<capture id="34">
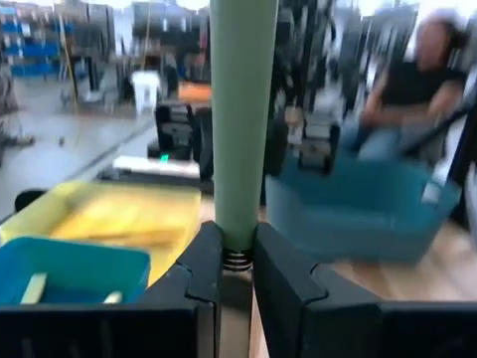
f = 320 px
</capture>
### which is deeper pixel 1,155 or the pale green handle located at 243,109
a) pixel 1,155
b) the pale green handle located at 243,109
a)

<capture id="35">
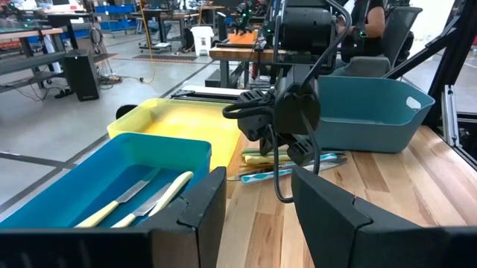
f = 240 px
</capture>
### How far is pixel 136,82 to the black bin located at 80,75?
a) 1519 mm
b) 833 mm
b)

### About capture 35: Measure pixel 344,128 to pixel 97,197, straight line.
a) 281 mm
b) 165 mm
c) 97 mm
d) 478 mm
d)

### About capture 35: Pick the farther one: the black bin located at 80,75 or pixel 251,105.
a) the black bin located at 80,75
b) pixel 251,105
a)

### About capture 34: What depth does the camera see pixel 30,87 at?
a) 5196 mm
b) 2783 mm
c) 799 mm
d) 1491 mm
a)

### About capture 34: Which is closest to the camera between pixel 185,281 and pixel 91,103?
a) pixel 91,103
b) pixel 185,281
b)

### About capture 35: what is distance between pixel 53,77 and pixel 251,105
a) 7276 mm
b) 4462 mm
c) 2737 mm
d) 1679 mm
b)

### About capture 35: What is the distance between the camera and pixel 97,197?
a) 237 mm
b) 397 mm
b)

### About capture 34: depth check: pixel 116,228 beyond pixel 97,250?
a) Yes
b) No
a)

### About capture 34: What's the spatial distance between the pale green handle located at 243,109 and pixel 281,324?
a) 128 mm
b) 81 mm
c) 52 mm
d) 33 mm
c)

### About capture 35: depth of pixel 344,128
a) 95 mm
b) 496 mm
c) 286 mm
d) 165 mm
b)

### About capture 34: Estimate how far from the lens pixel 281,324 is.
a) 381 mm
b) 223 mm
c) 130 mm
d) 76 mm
d)

